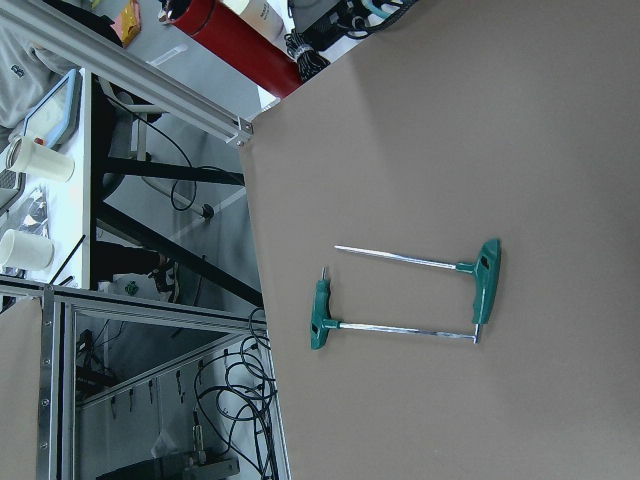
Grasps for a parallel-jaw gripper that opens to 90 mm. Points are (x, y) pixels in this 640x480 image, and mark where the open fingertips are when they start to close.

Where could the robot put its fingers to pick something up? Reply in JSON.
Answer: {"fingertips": [[301, 334], [345, 294]]}

